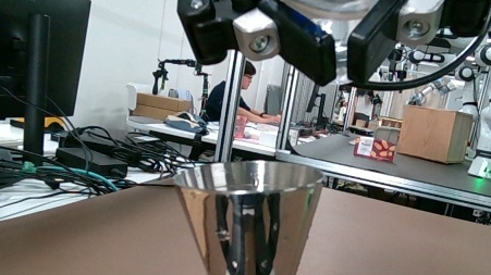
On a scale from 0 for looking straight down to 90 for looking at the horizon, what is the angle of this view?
84°
